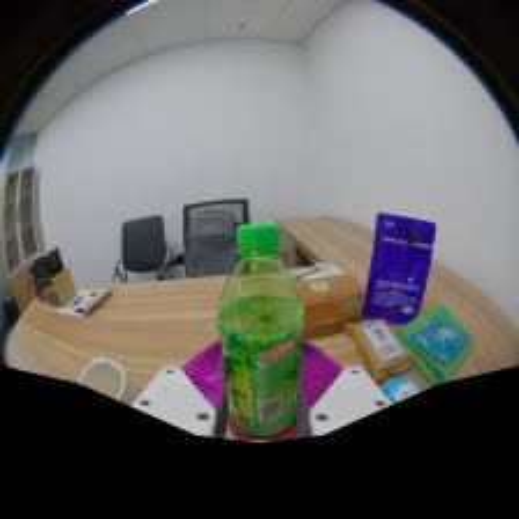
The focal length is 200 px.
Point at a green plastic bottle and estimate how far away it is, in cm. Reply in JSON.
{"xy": [260, 325], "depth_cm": 9.3}
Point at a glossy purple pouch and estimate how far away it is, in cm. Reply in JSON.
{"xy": [399, 265], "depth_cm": 29.1}
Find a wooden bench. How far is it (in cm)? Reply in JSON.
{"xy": [140, 313], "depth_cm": 37.7}
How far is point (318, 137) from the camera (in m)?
1.381
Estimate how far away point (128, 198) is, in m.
1.311
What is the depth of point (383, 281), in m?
0.312
